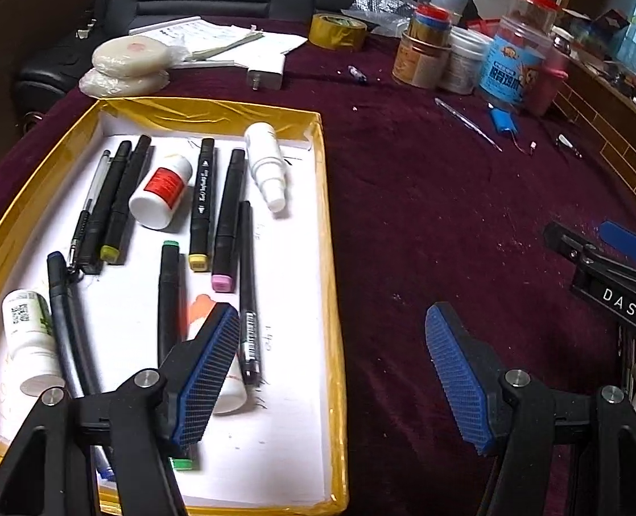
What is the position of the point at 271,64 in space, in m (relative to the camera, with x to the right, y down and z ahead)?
(-0.063, -0.248, 0.402)

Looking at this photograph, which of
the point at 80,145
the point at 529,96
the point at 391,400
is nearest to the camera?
the point at 391,400

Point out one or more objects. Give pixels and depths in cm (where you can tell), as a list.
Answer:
- pink-tipped marker (230, 220): 23.9 cm
- red-labelled bottle (162, 191): 21.9 cm
- yellow-tipped marker (202, 203): 24.2 cm
- green-labelled bottle (29, 339)
- green-capped marker (169, 294): 19.4 cm
- dropper bottle (265, 166): 26.7 cm

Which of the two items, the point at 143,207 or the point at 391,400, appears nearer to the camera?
the point at 391,400

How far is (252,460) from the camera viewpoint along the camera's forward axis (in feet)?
0.51

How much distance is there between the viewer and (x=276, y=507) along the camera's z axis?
0.438 feet

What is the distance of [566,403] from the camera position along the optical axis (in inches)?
2.63

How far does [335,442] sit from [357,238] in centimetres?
16.3

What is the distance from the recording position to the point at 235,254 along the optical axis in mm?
229

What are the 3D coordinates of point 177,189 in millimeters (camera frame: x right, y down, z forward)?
(-100, -47, 232)

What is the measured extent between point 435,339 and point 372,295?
130 millimetres

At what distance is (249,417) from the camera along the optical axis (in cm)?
17.1

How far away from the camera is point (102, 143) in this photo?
28.6 centimetres

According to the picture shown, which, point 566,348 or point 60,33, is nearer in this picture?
point 566,348

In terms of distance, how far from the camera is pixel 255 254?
0.24 m

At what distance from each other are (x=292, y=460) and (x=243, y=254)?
0.13 metres

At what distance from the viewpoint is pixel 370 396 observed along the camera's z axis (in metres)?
0.19
